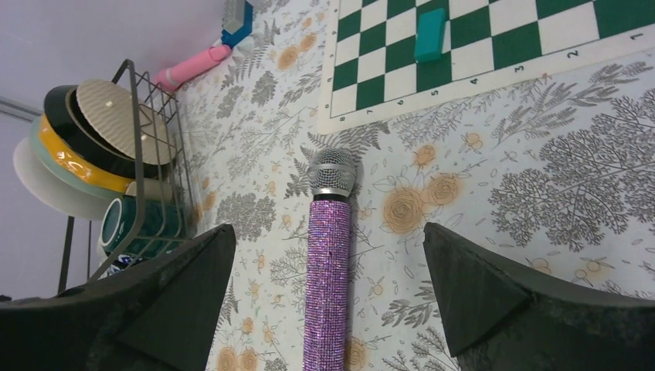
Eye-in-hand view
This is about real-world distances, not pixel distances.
### How far do you reckon pixel 283,321 is from pixel 322,54?
34.1 cm

### Which is more close to camera, pixel 607,178 or pixel 283,321?
pixel 607,178

### in the picture how much farther away pixel 322,54 is than pixel 578,54
Around 19.4 cm, I think.

### What's the depth of pixel 275,129 in this frame?
About 47.1 cm from the camera.

### Depth estimate for pixel 629,158, please.
The depth is 22.2 cm.

### Tell me how far into the scene pixel 484,40 sits, measured from the camera.
Around 30.9 cm.

### Work out how far pixel 629,158 is from pixel 484,40.
It comes to 15.7 cm.

### Measure pixel 607,178 to pixel 578,54, straight line.
Approximately 10.3 cm.

